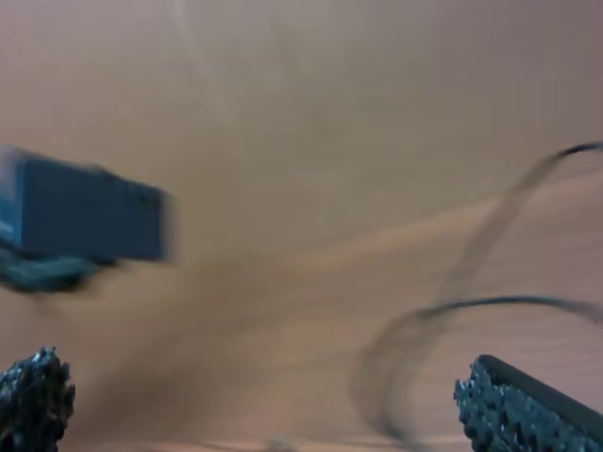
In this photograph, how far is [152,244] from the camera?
370 mm

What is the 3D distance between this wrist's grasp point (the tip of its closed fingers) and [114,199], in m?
0.300

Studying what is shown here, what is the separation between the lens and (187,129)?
68.1 centimetres

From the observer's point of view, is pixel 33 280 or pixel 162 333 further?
pixel 162 333

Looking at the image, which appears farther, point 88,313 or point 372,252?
point 88,313

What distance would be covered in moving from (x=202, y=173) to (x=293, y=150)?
17.7 centimetres

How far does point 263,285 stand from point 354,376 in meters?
0.308

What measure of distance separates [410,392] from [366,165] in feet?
1.168

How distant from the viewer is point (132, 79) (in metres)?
0.667

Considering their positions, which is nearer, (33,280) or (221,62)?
(33,280)

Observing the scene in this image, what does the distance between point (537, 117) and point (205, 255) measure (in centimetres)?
58.5

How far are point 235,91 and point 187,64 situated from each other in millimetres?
89

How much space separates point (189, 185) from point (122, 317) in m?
0.352

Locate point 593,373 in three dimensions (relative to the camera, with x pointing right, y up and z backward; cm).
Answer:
(20.3, -10.3, -29.7)

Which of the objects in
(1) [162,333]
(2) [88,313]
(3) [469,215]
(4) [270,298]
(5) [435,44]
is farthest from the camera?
(2) [88,313]

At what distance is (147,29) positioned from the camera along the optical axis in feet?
2.035

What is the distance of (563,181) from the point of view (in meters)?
0.544

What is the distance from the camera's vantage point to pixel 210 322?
0.645 m

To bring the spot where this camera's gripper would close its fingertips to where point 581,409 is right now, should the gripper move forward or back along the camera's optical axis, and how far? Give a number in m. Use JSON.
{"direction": "back", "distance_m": 0.024}

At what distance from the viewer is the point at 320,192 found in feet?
2.174

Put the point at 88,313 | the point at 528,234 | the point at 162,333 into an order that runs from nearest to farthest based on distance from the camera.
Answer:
the point at 528,234 → the point at 162,333 → the point at 88,313

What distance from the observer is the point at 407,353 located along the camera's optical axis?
1.293 feet

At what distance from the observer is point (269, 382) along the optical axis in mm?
445

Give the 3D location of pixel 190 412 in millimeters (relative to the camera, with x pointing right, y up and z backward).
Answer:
(-128, -213, -457)

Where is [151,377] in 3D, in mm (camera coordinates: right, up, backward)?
(-215, -216, -568)

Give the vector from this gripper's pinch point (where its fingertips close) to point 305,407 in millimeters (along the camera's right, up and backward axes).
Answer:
(11, -138, -294)

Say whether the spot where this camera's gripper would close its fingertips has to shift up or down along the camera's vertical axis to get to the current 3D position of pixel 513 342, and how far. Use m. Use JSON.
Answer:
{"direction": "down", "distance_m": 0.062}
